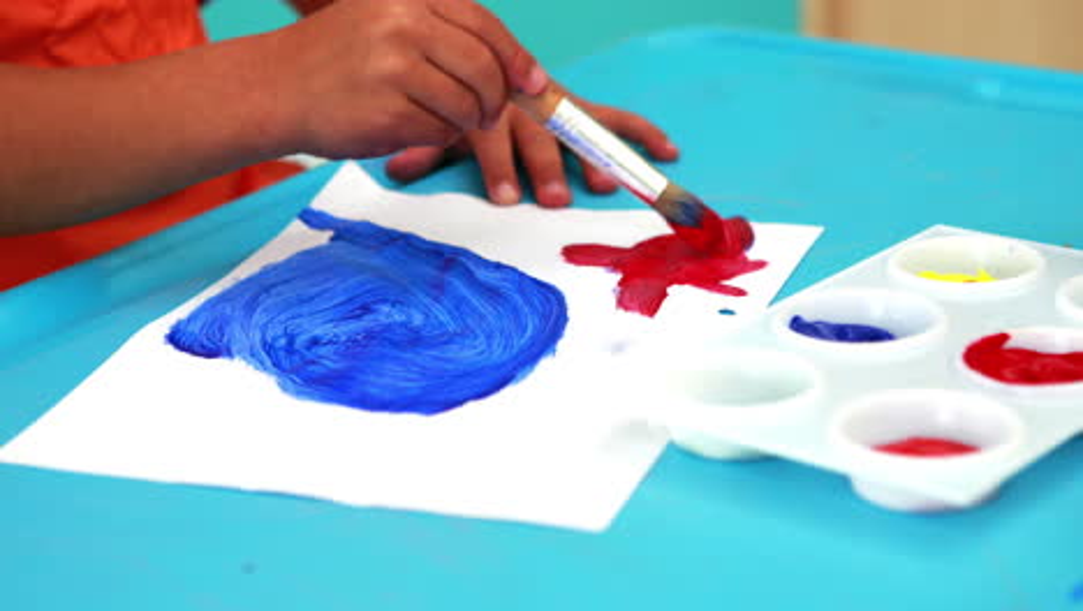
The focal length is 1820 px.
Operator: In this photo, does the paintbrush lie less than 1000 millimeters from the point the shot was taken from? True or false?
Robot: true
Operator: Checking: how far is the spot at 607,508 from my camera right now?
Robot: 540 millimeters
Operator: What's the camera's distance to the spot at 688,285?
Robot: 667 millimeters
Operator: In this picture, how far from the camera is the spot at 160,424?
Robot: 601 millimeters
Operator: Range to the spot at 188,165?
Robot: 696 millimeters
